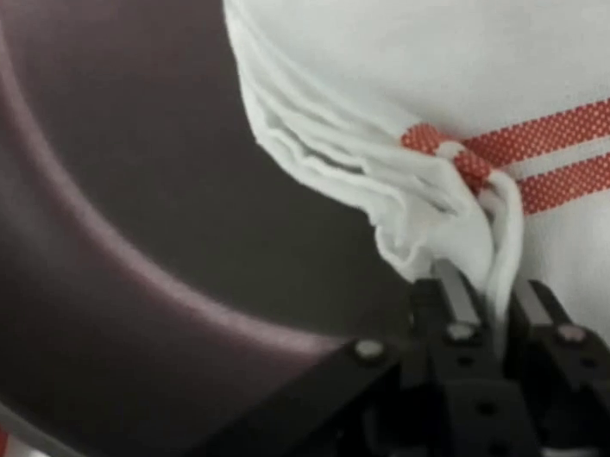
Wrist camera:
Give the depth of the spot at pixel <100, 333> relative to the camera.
The spot at pixel <100, 333> appears at a camera distance of 21.1cm.
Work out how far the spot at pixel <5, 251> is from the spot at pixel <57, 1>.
The segment joining the spot at pixel <5, 251> and the spot at pixel <57, 1> has a length of 7.9cm.
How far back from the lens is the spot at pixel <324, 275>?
Seen from the camera, the spot at pixel <324, 275> lies at a depth of 22.2cm.
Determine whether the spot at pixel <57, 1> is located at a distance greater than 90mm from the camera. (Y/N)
Y
